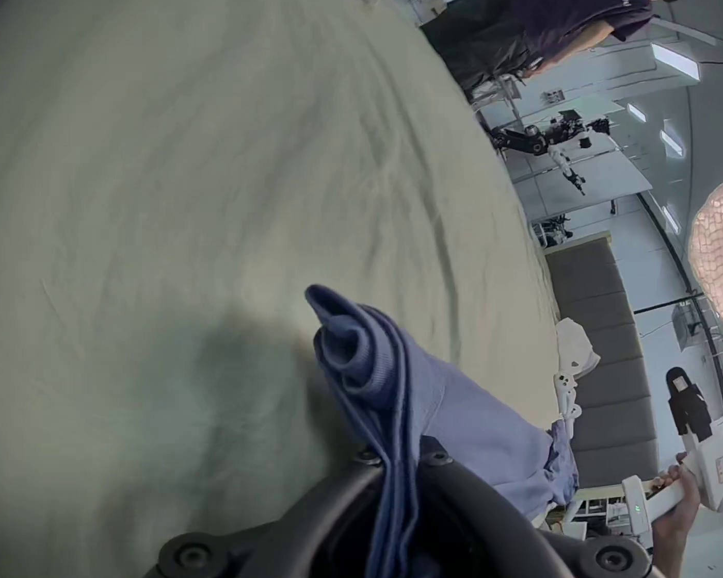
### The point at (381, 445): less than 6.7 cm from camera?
No

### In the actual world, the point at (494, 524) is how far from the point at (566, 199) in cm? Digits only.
346.2

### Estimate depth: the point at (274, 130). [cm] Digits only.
14.0

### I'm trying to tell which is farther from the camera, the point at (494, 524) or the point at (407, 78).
point at (407, 78)

